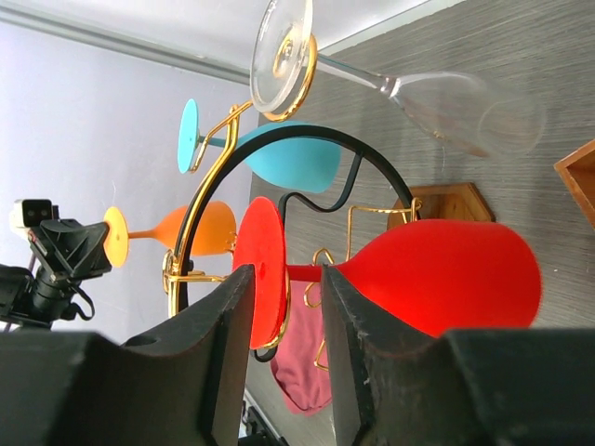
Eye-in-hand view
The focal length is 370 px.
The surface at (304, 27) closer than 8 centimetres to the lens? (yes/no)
No.

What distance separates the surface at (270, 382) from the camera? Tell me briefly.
Maybe 74.8 centimetres.

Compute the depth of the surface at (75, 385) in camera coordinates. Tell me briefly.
I'd estimate 3.2 centimetres.

